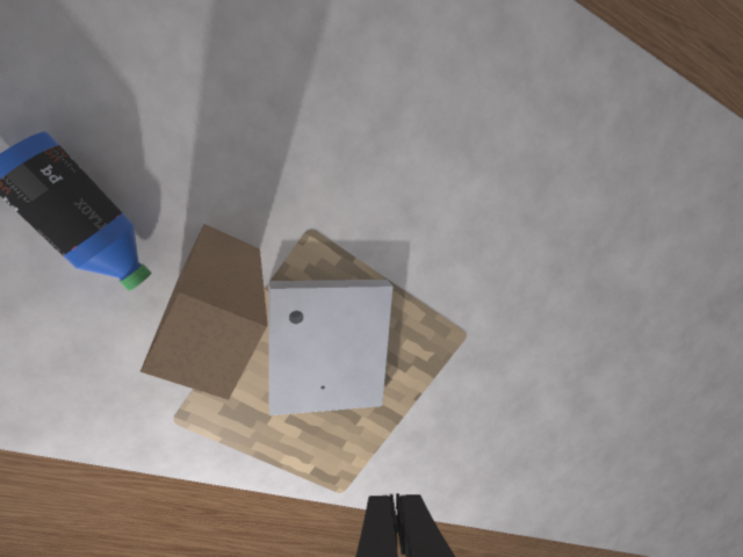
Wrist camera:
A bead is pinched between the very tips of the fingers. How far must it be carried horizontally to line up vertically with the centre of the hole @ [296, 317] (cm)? 12
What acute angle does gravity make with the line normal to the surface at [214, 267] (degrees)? 90
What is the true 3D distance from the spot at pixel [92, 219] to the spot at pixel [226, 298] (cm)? 19
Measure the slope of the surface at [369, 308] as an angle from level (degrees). 0
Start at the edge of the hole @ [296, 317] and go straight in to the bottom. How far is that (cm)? 2
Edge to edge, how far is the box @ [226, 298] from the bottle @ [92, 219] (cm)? 3
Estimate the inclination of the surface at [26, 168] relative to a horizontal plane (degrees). 18
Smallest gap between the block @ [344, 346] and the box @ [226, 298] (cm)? 3
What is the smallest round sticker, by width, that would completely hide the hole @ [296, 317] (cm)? 2
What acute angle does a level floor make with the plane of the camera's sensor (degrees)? 24
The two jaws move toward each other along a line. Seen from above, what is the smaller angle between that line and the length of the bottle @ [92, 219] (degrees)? 57
